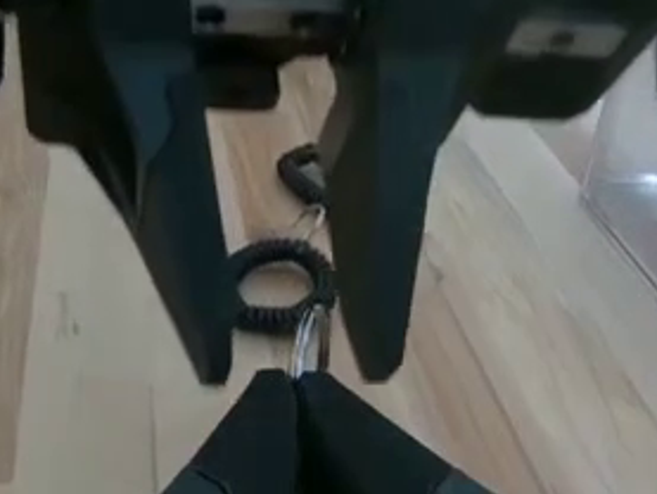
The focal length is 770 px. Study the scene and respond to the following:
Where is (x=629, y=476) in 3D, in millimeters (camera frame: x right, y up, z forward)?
(95, -74, 260)

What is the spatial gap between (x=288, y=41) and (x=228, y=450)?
0.361 ft

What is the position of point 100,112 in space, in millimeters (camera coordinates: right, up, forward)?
(-41, 24, 136)

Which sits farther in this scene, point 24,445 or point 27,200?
point 27,200

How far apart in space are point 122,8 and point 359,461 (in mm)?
91

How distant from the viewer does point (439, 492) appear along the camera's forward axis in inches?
2.79

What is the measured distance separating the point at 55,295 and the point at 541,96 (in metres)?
0.186

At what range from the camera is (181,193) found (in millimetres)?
125

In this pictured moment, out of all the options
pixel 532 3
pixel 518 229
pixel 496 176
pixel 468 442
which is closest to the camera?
pixel 532 3

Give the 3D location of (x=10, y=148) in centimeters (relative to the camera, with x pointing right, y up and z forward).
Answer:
(-15.4, 4.8, 35.8)

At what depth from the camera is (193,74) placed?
13.2 cm

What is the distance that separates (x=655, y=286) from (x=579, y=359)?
0.065m

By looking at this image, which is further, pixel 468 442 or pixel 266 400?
pixel 468 442

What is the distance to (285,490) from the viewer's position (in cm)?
7.0

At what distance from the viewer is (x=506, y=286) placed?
1.082ft

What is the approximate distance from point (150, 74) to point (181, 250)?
0.103 ft

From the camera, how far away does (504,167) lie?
16.17 inches

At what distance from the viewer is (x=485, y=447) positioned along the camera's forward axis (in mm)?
260

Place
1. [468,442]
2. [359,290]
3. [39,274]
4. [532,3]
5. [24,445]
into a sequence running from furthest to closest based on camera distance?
[39,274]
[468,442]
[24,445]
[532,3]
[359,290]

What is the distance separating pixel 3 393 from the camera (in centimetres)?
24.3

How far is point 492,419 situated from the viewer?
0.885ft

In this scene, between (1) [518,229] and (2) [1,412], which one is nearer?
(2) [1,412]

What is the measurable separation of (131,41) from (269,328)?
167 mm
